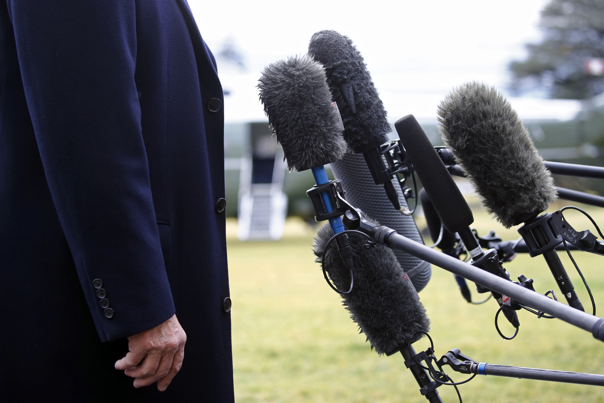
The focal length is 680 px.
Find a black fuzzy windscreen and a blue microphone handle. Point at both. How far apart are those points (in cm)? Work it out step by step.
Black fuzzy windscreen: at (495, 152), depth: about 82.8 cm
Blue microphone handle: at (336, 220), depth: about 84.6 cm
Gap across the image: about 21.1 cm
Depth gap = 84.6 - 82.8 = 1.8 cm
Total distance = sqrt(gap across the image^2 + depth gap^2) = sqrt(21.1^2 + 1.8^2) = 21.2 cm
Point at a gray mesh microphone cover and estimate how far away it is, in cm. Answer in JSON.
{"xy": [382, 211], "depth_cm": 97.1}
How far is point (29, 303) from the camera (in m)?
0.701
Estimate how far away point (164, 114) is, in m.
0.757
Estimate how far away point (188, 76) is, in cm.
80.0
